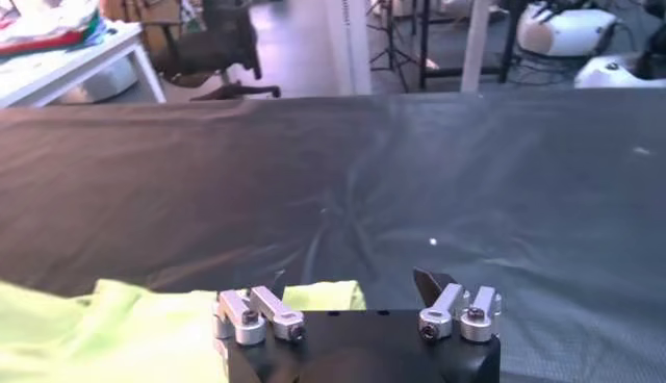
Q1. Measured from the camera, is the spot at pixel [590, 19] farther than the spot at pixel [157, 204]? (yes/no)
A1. Yes

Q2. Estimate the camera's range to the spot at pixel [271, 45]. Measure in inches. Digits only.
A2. 127.5

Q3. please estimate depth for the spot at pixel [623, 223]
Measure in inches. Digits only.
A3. 11.9

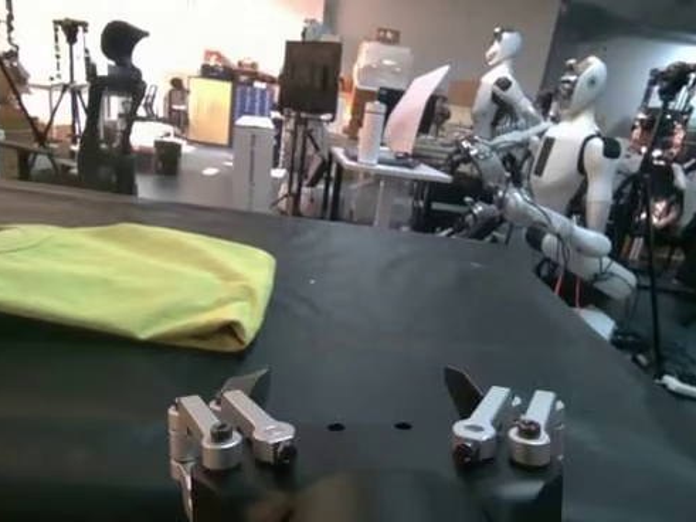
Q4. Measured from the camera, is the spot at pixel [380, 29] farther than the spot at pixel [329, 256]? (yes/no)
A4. Yes

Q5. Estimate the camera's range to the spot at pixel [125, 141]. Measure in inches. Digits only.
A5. 83.0

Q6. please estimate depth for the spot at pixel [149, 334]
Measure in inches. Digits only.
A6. 13.5

